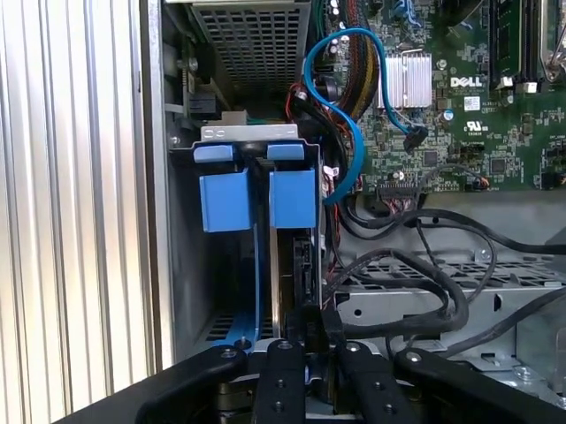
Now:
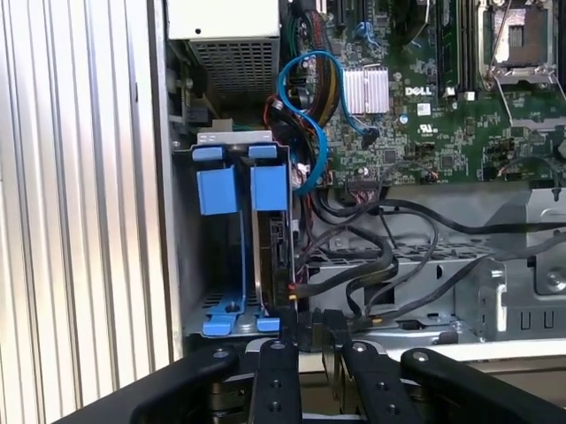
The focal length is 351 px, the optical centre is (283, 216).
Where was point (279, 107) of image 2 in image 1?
[304, 97]
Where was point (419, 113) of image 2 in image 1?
[466, 108]
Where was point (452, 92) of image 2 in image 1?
[509, 82]
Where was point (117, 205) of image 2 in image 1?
[115, 209]
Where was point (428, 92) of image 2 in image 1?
[478, 83]
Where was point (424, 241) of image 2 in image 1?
[466, 258]
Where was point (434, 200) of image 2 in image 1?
[480, 210]
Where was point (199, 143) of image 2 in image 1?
[203, 140]
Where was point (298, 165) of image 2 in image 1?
[324, 168]
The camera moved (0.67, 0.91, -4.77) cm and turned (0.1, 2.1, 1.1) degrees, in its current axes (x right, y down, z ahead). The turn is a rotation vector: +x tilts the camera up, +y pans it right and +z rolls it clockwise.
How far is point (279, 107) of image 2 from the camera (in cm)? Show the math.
In image 1: (304, 97)
Lens distortion: small
Without the rotation = (304, 97) rotated by (-0.1, -2.1, -1.1) degrees = (289, 98)
Parallax in x = 289 - 279 = 10 px
Pixels from centre = 289 - 283 = 6 px
Depth = (focal length × move right - pixels from centre × move ahead) / parallax = (351 × 0.67 - 6 × (-4.77)) / 10 = (235.17 - (-28.62)) / 10 = 263.79 / 10 = 26.4 cm
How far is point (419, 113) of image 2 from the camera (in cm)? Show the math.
In image 1: (466, 108)
Lens distortion: small
Without the rotation = (466, 108) rotated by (-0.1, -2.1, -1.1) degrees = (448, 107)
Parallax in x = 448 - 419 = 29 px
Pixels from centre = 448 - 283 = 165 px
Depth = (focal length × move right - pixels from centre × move ahead) / parallax = (351 × 0.67 - 165 × (-4.77)) / 29 = (235.17 - (-787.05)) / 29 = 1022.22 / 29 = 35.2 cm
